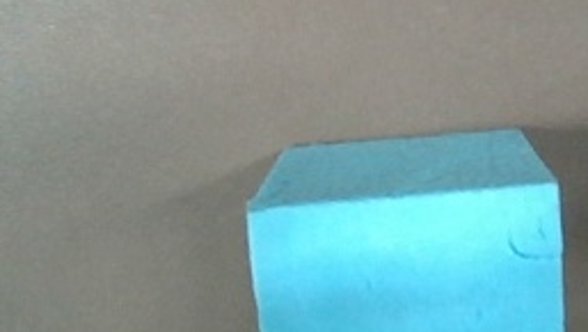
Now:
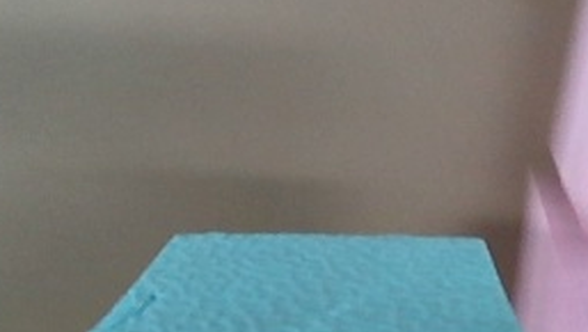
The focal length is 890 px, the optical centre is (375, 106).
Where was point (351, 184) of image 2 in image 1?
out of view
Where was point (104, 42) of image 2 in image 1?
out of view
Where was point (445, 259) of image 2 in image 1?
moved
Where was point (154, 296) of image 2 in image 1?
moved
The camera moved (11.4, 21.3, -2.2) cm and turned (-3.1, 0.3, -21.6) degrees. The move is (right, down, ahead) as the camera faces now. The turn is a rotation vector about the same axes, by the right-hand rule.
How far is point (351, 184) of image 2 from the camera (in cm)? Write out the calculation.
Match in image 1: out of view, so can't triangulate
Depth by eye ≈ 27.6 cm
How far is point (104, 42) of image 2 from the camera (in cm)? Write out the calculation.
Match in image 1: out of view, so can't triangulate
Depth by eye ≈ 27.5 cm
